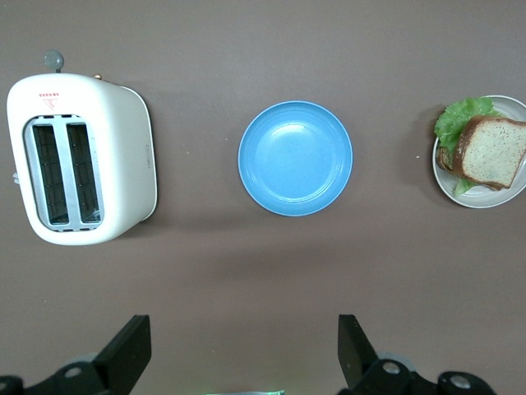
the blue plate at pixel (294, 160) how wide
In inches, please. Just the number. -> 7.8
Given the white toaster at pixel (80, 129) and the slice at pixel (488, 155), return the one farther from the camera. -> slice
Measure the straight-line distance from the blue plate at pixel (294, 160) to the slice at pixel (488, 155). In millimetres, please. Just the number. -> 321
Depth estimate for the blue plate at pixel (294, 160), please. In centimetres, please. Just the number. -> 56.9
